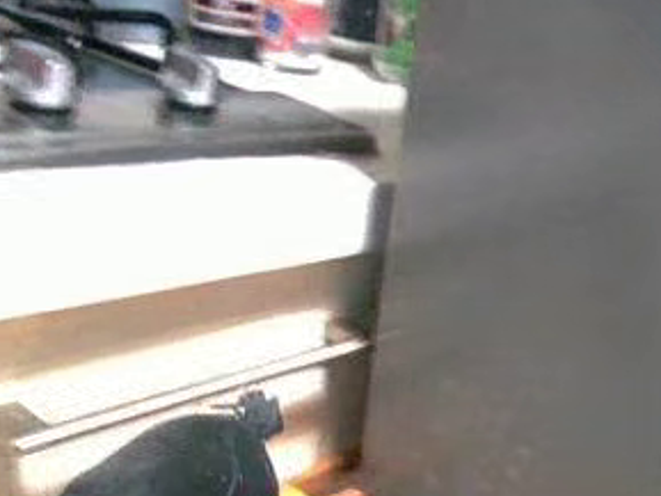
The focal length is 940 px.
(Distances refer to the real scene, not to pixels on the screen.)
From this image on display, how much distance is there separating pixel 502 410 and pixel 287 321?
0.109 m

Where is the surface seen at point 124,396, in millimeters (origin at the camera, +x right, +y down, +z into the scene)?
(-83, 62, 391)

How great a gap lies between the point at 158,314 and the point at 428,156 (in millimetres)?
130

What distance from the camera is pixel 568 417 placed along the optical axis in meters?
0.353

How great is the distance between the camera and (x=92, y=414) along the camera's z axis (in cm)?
37.5

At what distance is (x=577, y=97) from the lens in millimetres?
331

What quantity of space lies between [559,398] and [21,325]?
20.7cm

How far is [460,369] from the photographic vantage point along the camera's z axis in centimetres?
39.4

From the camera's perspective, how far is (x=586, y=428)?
34.7 cm

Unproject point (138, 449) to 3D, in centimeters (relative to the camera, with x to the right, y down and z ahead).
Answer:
(-1.7, 1.9, 8.7)

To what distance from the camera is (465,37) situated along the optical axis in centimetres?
36.6

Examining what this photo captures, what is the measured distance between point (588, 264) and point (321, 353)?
138 mm

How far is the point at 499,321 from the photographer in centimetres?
37.4

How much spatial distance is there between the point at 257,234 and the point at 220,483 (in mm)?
305

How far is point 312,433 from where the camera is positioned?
1.438 feet

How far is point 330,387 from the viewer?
17.26 inches

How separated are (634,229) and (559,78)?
0.063 m

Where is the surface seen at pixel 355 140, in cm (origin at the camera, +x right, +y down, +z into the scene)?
(1.3, -4.9, 43.5)
